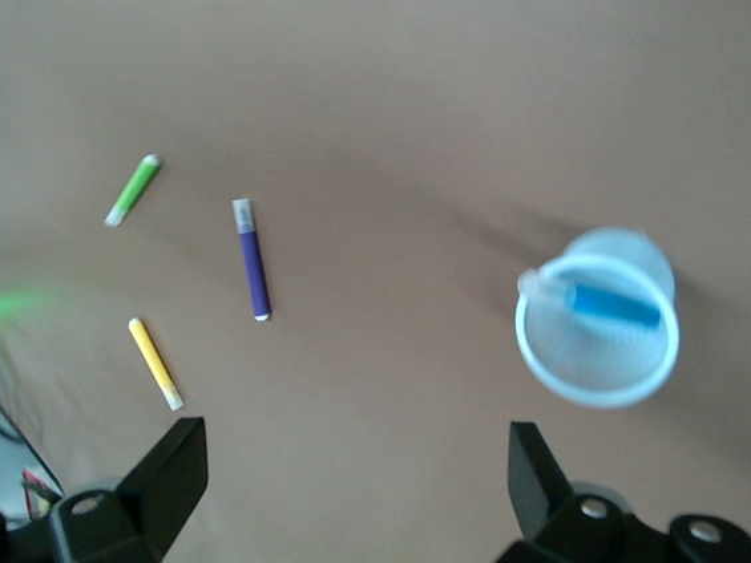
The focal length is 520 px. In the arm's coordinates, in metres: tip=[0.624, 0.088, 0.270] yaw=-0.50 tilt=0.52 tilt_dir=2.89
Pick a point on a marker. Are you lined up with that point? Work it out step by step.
Marker: at (243, 218)
Going straight down, the gripper lands at: (550, 250)
Error right in the picture ≈ -0.314 m
Error up in the picture ≈ -0.001 m
Picture right, in the arm's axes = (cos(yaw), sin(yaw)) = (cos(-0.50), sin(-0.50)) = (0.878, -0.479)
Picture up, in the arm's axes = (-sin(yaw), cos(yaw)) = (0.479, 0.878)
Move = error right * picture right + error up * picture up = -0.314 * (0.878, -0.479) + (-0.001) * (0.479, 0.878) = (-0.276, 0.150) m
New position = tip + move = (0.624, 0.088) + (-0.276, 0.150) = (0.348, 0.238) m
Length of the move = sqrt((-0.276)^2 + 0.150^2) = 0.314 m
Lined up (within 0.02 m)? 0.314 >= 0.02, so no
